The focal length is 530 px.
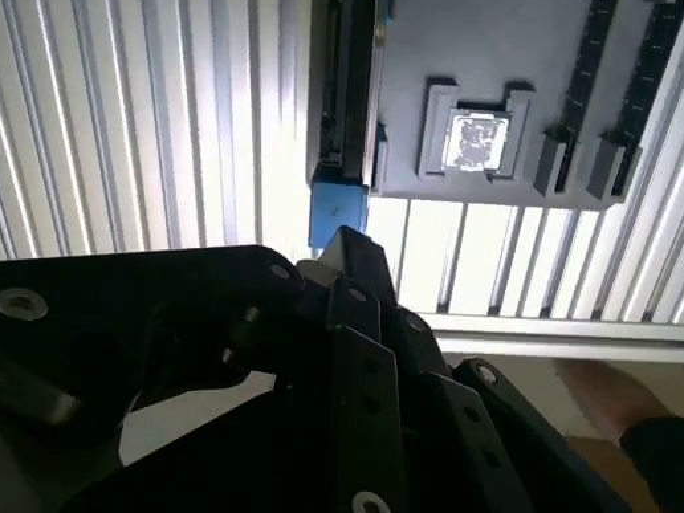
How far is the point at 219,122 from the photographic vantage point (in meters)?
0.333

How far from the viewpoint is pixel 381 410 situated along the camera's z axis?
0.081 m

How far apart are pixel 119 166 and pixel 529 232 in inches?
11.09

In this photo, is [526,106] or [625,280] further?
[625,280]

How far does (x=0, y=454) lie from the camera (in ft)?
0.213

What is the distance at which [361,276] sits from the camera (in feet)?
0.439

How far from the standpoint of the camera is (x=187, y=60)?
1.035 ft

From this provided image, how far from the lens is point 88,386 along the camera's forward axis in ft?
0.220

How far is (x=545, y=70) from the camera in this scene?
0.311 metres

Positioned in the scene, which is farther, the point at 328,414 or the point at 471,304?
the point at 471,304

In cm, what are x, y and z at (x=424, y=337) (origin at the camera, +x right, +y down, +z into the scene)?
(1.9, 1.9, 12.0)

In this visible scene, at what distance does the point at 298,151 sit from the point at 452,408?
0.273 metres

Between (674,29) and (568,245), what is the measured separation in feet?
0.479

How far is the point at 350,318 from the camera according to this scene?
10.6 centimetres

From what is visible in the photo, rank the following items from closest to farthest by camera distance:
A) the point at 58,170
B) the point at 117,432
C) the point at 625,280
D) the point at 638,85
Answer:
the point at 117,432 < the point at 638,85 < the point at 58,170 < the point at 625,280

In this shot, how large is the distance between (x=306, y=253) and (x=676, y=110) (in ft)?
0.832

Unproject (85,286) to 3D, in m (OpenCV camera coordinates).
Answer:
(-0.040, 0.005, 0.081)

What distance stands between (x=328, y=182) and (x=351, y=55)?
42mm

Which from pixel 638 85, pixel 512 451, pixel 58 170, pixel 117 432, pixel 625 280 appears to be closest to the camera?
pixel 117 432

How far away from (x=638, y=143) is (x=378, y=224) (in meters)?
0.163

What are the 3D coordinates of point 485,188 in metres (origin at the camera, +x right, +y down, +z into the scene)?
(0.093, -0.044, 0.343)

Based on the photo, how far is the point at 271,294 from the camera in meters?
0.103
